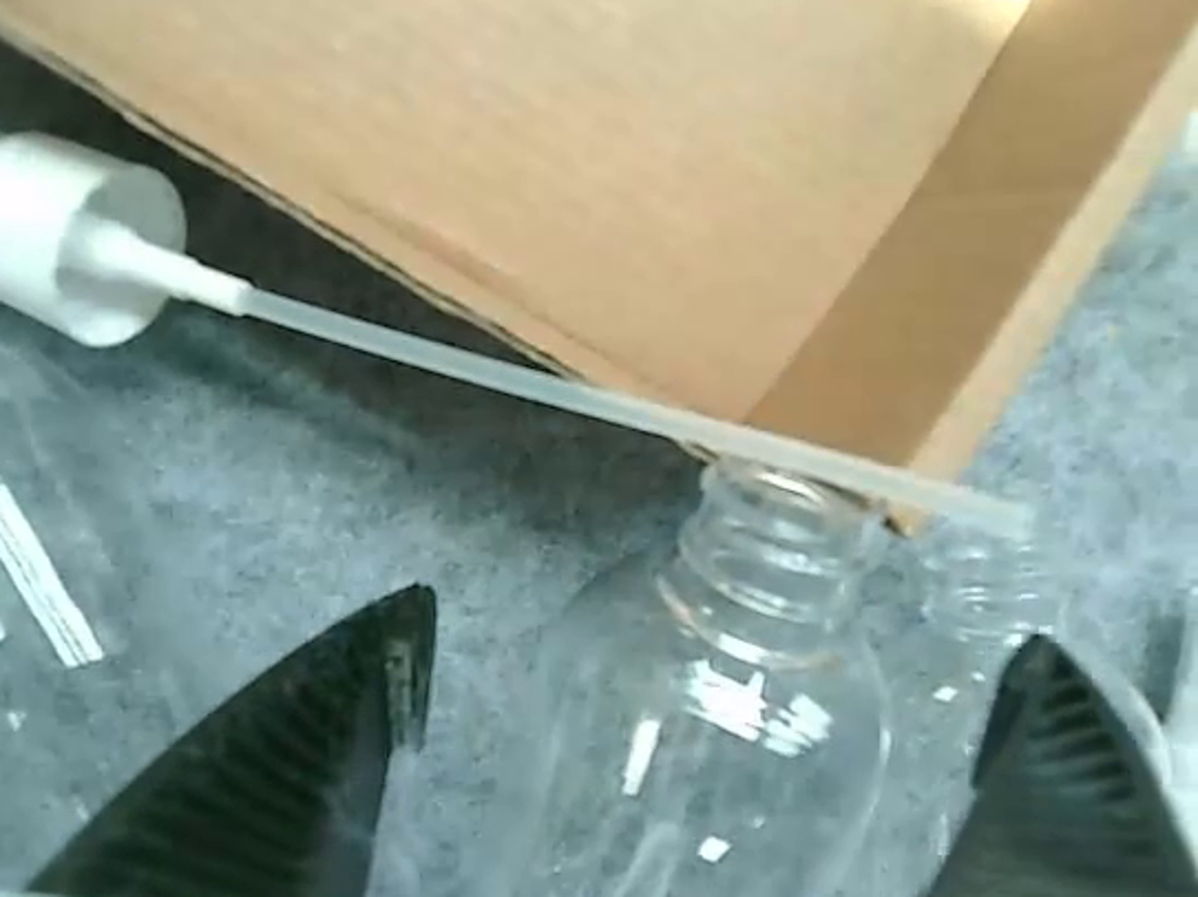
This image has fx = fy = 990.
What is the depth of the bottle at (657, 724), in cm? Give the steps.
True span ≈ 5.9 cm
Endpoints: (533, 690), (878, 787)
Span in the image = √((878 - 533)² + (787 - 690)²) = 358 px
Depth = focal length × true span / span in the image = 990 × 5.9 / 358 = 16.3 cm
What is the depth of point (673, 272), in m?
0.149
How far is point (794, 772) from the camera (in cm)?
16.2
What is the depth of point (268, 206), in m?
0.145
